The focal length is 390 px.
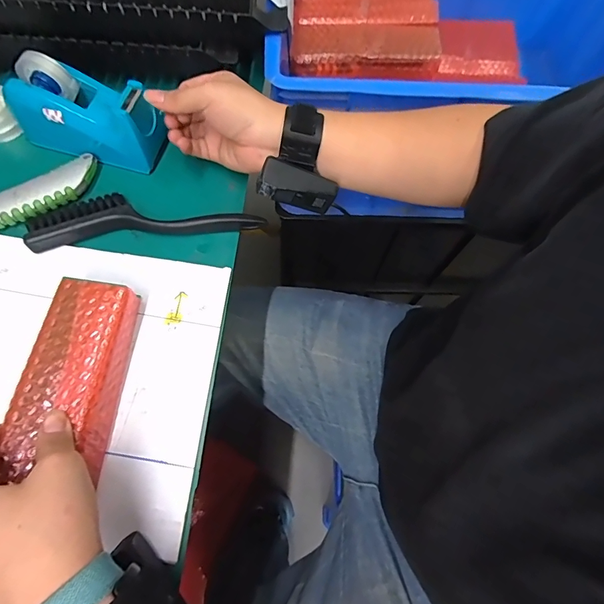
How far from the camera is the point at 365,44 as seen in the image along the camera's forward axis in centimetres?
48.8

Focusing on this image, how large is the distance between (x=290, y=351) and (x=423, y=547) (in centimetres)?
29.6

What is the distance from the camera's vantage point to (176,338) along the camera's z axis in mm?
352

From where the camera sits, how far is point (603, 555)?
0.156 m

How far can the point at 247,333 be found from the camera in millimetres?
558

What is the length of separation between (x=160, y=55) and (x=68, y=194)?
17.4 centimetres

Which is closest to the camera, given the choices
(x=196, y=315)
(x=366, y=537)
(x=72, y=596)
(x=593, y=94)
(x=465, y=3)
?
(x=72, y=596)

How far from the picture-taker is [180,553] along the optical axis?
296 mm

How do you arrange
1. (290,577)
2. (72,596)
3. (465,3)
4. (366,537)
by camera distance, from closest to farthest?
(72,596)
(366,537)
(290,577)
(465,3)

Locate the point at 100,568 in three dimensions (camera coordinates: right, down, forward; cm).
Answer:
(-11.2, 14.9, 22.0)

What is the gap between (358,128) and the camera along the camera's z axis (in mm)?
349

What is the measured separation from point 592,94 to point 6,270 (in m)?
0.492

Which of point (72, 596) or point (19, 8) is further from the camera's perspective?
point (19, 8)

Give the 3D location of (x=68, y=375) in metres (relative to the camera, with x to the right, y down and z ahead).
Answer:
(-0.175, 0.055, 0.295)

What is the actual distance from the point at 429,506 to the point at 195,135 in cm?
39.3

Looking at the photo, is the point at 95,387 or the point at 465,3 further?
the point at 465,3

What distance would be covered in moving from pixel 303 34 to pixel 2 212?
40.3cm

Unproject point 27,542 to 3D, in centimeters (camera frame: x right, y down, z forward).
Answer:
(-14.7, 12.9, 21.1)

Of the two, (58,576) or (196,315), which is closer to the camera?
(58,576)

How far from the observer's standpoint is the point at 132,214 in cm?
37.5

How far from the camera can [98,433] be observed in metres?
0.300

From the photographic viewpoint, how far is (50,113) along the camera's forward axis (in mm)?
364

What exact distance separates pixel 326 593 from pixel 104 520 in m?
0.319
